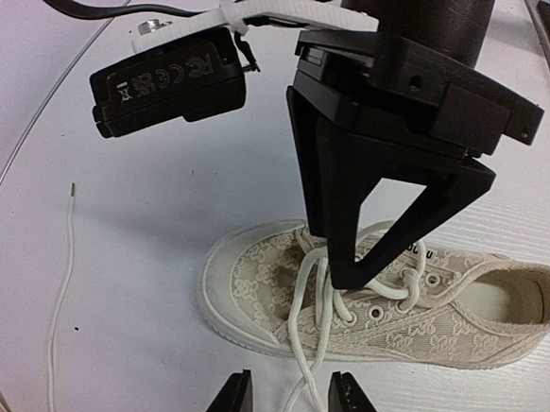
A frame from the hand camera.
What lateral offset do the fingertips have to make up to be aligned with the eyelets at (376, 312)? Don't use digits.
two inches right

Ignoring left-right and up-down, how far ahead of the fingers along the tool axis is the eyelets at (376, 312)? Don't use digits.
three inches

